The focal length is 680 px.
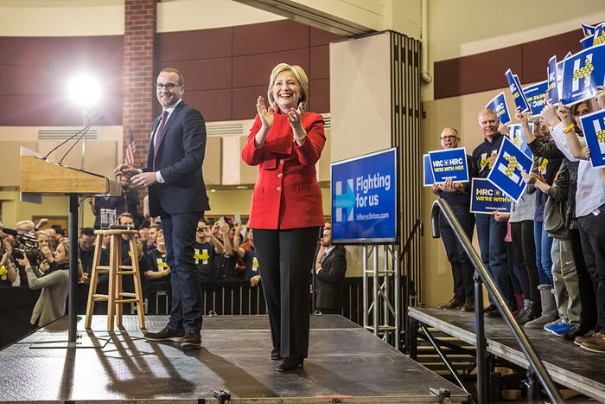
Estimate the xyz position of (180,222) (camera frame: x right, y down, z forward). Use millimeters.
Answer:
(-678, 115, 3789)

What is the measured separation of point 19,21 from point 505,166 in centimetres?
967

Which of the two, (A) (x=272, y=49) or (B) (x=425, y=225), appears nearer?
(B) (x=425, y=225)

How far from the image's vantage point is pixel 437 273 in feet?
27.0

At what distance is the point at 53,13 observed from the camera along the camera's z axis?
11414 millimetres

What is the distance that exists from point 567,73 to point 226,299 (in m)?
4.35

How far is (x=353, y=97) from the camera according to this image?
8133 millimetres

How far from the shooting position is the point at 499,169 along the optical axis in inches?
176

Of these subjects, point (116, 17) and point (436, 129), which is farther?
point (116, 17)

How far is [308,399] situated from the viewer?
2619mm

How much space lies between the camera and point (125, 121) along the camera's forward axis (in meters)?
11.1

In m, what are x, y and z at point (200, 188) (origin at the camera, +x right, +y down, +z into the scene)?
(-0.58, -0.08, 3.90)

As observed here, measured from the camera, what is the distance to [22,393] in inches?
106

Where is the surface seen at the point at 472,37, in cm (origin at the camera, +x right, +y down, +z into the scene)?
(206, -199, 828)

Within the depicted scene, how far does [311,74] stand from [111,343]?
704cm

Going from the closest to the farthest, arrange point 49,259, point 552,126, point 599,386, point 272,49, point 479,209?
point 599,386 → point 552,126 → point 479,209 → point 49,259 → point 272,49

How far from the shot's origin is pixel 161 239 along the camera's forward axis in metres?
7.36

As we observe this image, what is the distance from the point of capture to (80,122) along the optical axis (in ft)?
37.4

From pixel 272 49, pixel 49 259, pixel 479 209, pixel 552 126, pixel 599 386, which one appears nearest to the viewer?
pixel 599 386

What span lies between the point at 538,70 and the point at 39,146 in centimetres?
792

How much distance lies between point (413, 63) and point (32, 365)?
20.0ft

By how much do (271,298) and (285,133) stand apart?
76 cm

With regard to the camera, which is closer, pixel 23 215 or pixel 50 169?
pixel 50 169
